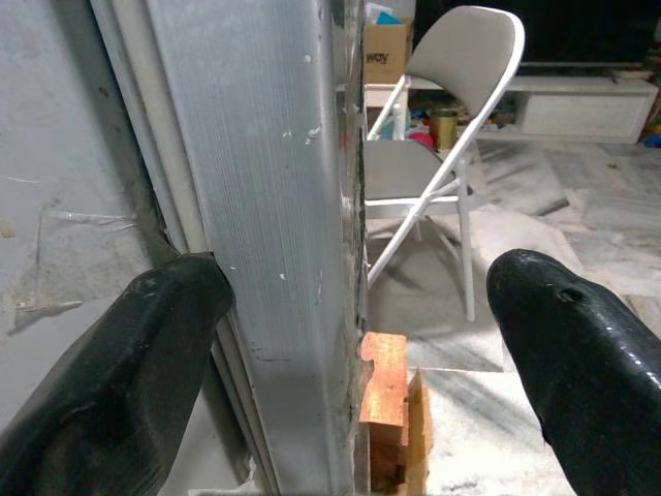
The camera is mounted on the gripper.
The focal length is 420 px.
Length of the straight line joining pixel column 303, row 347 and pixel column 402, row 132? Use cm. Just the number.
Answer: 116.0
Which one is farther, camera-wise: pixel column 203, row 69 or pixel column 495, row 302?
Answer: pixel column 495, row 302
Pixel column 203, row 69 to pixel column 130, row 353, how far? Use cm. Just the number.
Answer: 4.8
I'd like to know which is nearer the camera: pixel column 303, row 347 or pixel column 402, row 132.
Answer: pixel column 303, row 347
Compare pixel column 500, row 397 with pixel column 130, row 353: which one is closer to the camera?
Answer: pixel column 130, row 353
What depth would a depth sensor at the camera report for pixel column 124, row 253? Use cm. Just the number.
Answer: 9.5
